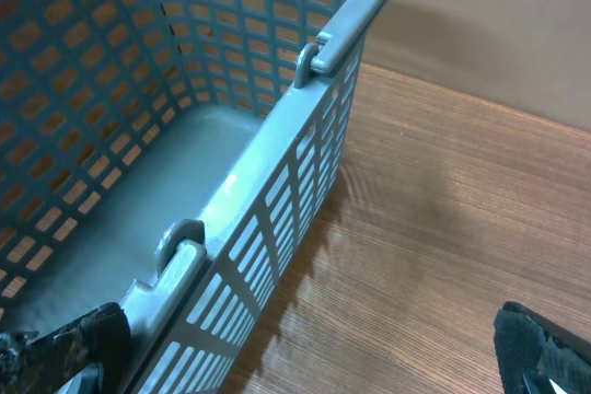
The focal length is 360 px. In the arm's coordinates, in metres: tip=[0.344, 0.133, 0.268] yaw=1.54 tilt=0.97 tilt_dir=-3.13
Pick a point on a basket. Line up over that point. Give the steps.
Basket: at (155, 109)
Going straight down, the gripper lands at: (328, 377)
Offset right in the picture ≈ -0.208 m
Offset up in the picture ≈ 0.290 m
Picture right, in the arm's axes = (cos(yaw), sin(yaw)) = (cos(1.54), sin(1.54)) = (0.031, 1.000)
Picture up, in the arm's axes = (-sin(yaw), cos(yaw)) = (-1.000, 0.031)
Move = offset right * picture right + offset up * picture up = -0.208 * (0.031, 1.000) + 0.290 * (-1.000, 0.031) = (-0.296, -0.199) m
Goal = tip + move = (0.344, 0.133) + (-0.296, -0.199) = (0.048, -0.066) m
Length of the move = sqrt((-0.296)^2 + (-0.199)^2) = 0.357 m
Lined up before moving (within 0.02 m)? 0.357 >= 0.02, so no
